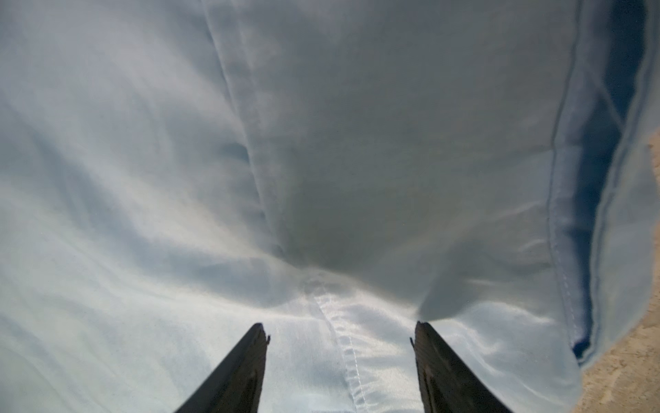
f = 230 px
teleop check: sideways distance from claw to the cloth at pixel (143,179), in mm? 82 mm left.
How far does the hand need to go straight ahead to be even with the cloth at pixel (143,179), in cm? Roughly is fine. 3 cm.
